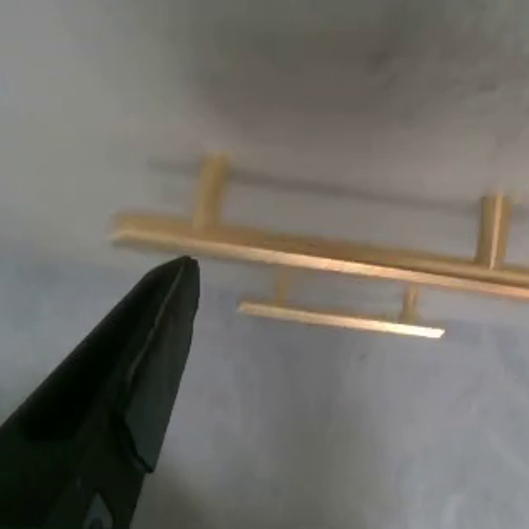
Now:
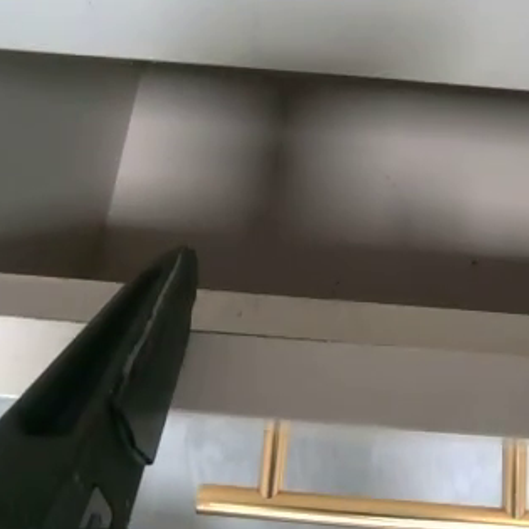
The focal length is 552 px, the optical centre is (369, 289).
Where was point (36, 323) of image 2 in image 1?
out of view
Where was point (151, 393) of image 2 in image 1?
on the gripper
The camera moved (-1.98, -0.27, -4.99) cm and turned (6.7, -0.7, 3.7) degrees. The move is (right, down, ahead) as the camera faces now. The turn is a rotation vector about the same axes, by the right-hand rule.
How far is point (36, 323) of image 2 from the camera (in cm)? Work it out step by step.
Match in image 1: out of view, so can't triangulate
Estimated depth ≈ 12.5 cm
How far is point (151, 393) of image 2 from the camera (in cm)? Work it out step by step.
Match in image 1: it moves with the camera, so can't triangulate
Estimated depth ≈ 10.0 cm
